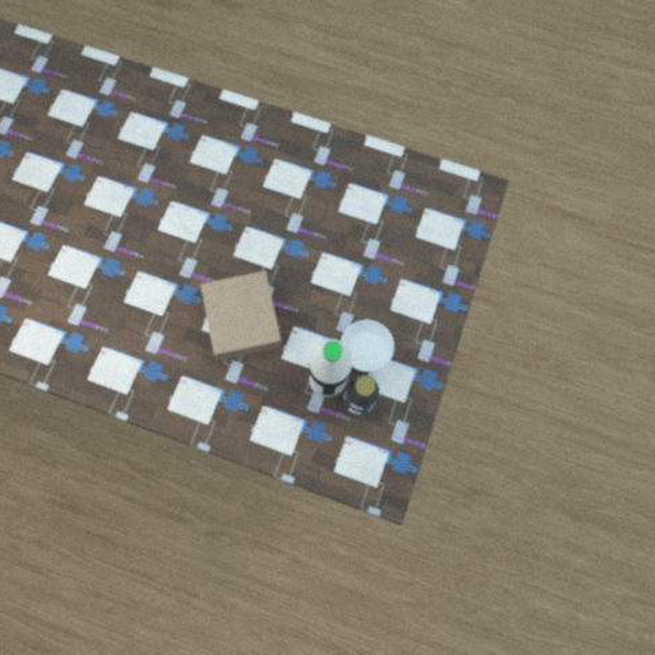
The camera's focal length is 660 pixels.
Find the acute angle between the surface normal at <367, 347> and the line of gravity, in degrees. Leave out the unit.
0
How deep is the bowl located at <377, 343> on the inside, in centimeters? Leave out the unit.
1.9
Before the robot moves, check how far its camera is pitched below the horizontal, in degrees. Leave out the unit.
73
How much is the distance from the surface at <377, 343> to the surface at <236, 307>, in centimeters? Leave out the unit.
25.8
